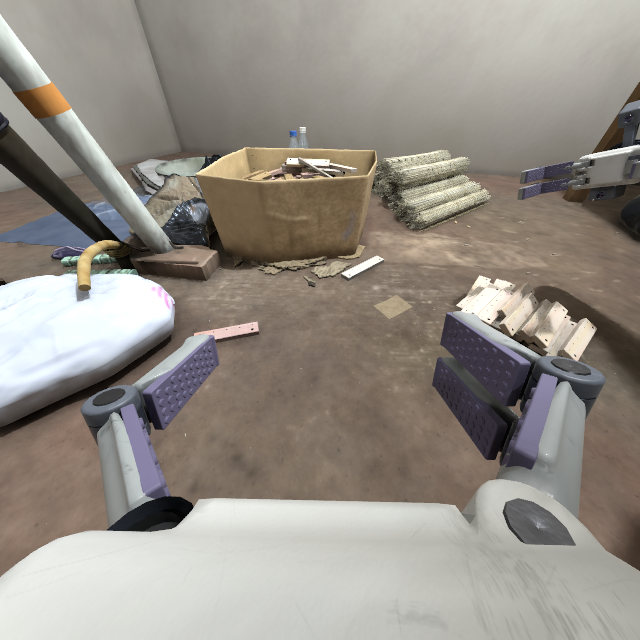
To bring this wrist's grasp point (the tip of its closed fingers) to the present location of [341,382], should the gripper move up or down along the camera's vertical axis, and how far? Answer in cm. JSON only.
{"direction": "down", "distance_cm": 8.7}

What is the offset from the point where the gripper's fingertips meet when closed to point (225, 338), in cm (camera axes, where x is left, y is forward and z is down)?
(18.3, 31.9, 1.9)

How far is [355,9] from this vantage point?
1231mm

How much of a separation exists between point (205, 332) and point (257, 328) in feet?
0.322

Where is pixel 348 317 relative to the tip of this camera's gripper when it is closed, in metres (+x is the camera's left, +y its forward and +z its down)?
(-0.058, 0.379, -0.022)

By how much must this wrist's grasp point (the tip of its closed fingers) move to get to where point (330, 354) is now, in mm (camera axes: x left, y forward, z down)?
(-16, 305, 47)

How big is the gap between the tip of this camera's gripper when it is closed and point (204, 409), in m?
0.309

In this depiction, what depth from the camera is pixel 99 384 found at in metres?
0.382

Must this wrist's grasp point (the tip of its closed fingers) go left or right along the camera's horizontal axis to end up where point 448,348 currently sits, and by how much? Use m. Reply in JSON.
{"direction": "right", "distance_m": 0.060}

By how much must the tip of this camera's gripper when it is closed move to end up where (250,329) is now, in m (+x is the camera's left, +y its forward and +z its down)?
(0.139, 0.333, 0.002)

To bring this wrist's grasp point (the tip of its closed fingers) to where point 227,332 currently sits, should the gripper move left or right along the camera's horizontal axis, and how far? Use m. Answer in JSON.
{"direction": "left", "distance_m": 0.182}

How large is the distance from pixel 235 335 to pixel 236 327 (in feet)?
0.069

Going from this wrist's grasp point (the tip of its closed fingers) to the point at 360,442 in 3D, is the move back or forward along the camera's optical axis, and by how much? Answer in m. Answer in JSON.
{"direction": "forward", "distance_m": 0.194}

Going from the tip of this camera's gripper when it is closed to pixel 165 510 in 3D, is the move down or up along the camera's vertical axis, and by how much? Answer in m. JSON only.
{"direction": "down", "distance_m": 0.021}

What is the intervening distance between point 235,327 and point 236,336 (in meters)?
0.022

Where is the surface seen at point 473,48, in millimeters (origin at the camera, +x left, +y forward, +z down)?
(-786, 1209, -1390)

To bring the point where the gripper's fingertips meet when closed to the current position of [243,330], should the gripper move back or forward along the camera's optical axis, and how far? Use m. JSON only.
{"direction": "forward", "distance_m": 0.330}

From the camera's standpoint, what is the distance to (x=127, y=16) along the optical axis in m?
1.423

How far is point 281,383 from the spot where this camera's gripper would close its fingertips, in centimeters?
28.2

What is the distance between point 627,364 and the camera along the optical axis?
0.428 metres
